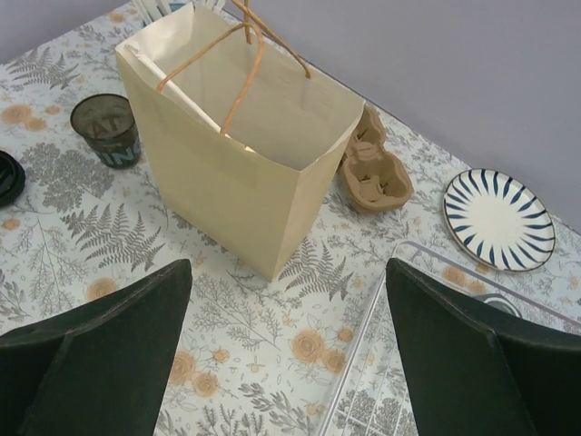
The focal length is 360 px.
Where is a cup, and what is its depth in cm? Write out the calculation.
Location: (102, 118)
Opposite edges: (94, 96), (117, 168)
Apparent span = √((117 - 94)² + (168 - 96)²) = 76 px
Actual span ≈ 11.0 cm
Distance from the camera = focal length × actual span / apparent span = 360 × 11.0 / 76 = 52.1 cm
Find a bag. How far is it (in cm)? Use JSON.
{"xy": [245, 168], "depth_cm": 31.4}
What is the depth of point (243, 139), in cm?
49.3
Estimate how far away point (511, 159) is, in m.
0.65
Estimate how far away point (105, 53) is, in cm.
69.1
